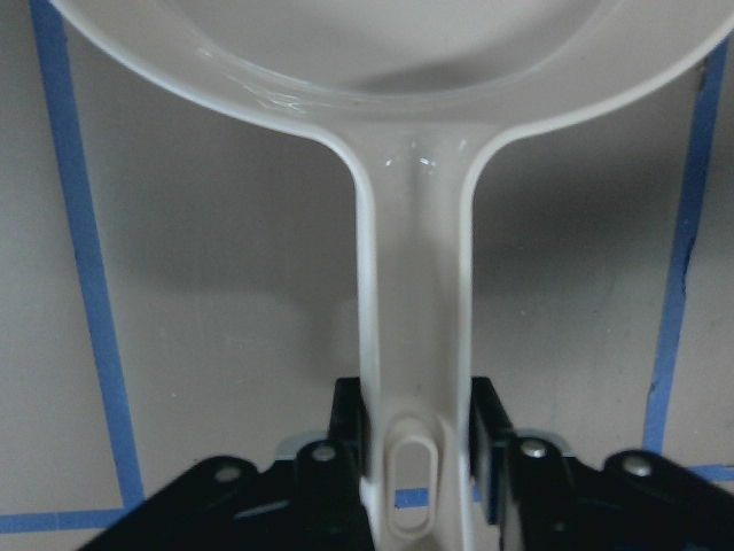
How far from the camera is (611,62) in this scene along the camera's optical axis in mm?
171

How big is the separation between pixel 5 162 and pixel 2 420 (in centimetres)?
10.7

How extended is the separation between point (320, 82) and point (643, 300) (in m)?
0.160

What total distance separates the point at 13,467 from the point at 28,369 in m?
0.048

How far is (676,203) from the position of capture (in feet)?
0.711

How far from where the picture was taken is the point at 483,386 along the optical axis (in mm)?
147

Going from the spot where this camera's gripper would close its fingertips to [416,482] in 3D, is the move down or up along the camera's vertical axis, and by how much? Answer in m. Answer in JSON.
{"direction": "down", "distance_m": 0.054}

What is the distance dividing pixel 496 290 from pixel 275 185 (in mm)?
98

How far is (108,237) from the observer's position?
20.3 centimetres

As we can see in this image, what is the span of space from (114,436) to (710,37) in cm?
25.5

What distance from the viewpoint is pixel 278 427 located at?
0.232 metres

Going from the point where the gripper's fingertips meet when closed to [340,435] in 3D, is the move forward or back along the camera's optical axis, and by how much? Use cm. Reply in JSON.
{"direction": "back", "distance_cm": 3.8}

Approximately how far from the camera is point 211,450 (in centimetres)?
23.2

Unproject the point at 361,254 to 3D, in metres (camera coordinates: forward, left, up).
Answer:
(0.148, 0.004, 0.005)

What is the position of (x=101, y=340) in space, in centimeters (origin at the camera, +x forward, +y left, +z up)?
(21.4, 11.0, -2.6)

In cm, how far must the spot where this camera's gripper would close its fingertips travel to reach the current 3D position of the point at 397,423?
1.2

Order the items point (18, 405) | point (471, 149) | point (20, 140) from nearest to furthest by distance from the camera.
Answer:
point (471, 149), point (20, 140), point (18, 405)

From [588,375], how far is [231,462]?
179 millimetres

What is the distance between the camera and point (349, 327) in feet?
0.725

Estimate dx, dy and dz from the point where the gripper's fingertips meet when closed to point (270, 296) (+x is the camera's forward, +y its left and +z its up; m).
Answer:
(0.055, 0.054, 0.030)

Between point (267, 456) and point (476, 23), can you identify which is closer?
point (476, 23)

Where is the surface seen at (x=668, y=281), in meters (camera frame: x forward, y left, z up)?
(0.227, -0.124, -0.003)

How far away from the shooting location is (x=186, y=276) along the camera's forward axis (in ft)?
0.687

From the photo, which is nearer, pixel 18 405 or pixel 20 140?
pixel 20 140

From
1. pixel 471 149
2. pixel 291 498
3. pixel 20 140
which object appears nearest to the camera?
pixel 291 498

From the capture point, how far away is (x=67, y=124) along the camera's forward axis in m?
0.190

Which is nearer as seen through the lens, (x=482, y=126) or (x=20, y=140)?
(x=482, y=126)
